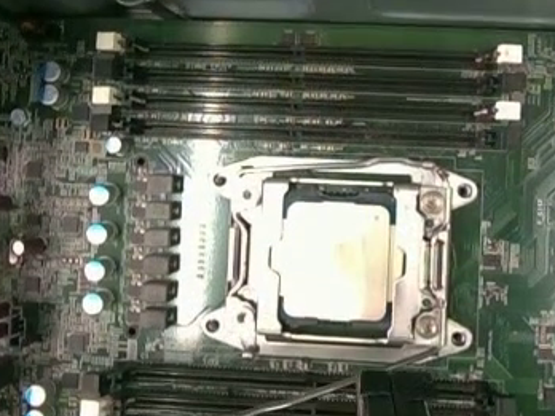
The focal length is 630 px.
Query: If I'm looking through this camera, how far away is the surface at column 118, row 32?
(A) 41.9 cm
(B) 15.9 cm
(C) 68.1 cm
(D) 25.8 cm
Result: (D)
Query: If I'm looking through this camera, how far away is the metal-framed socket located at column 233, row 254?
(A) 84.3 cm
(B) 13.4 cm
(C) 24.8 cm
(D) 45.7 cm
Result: (C)
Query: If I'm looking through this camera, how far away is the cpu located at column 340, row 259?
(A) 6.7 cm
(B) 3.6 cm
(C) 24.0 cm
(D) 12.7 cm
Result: (C)
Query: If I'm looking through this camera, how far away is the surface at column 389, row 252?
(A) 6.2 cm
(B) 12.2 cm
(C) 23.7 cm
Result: (C)
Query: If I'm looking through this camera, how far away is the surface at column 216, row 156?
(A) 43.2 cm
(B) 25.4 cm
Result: (B)
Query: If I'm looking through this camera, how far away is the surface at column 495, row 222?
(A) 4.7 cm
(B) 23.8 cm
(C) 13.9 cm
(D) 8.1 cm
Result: (B)
